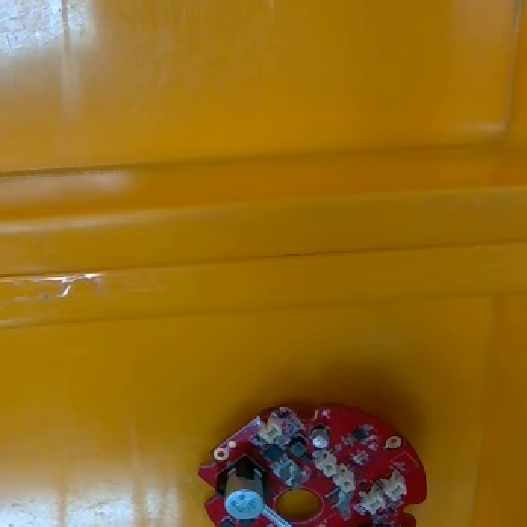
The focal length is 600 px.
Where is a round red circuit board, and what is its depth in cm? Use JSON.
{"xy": [314, 502], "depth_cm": 25.9}
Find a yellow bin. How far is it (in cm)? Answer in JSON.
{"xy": [71, 445], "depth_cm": 24.9}
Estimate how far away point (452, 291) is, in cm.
16.4
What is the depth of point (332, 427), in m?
0.234
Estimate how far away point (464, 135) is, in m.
0.212
